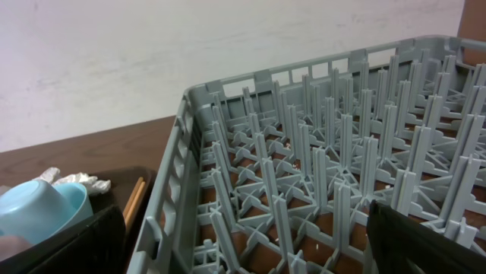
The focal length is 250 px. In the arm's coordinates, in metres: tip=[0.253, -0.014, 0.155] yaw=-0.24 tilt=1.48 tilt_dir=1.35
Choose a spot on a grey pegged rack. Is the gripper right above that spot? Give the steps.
Grey pegged rack: pixel (304, 152)
Going straight down, the gripper lands: below the picture
Offset right in the picture ≈ 0.056 m
Offset up in the picture ≈ 0.190 m
Picture right, in the arm's axes = (cos(yaw), sin(yaw)) = (cos(-0.24), sin(-0.24)) = (0.971, -0.238)
Picture up, in the arm's axes = (-sin(yaw), cos(yaw)) = (0.238, 0.971)
Move = offset right × picture right + offset up × picture up = 0.056 × (0.971, -0.238) + 0.190 × (0.238, 0.971) = (0.100, 0.171) m
Target = tip + move = (0.253, -0.014) + (0.100, 0.171) = (0.353, 0.157) m
Length of the move = √(0.100² + 0.171²) = 0.198 m
Lined up (within 0.02 m)? 0.198 ≥ 0.02, so no
